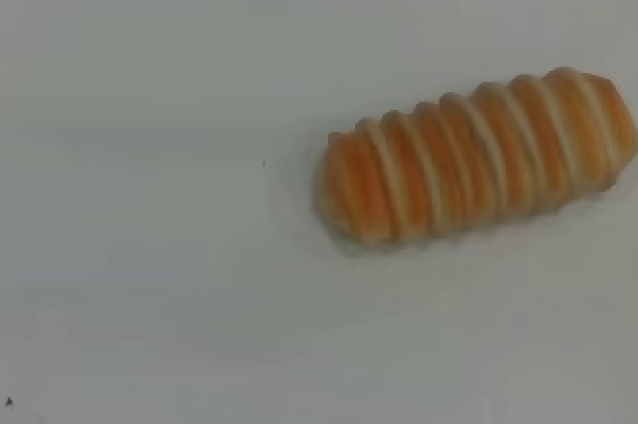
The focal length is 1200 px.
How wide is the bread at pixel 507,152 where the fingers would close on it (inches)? 2.3 in or so.
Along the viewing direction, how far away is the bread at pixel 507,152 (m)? The depth is 0.526 m.
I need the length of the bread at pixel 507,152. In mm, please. I'd put the bread at pixel 507,152 at 147 mm.
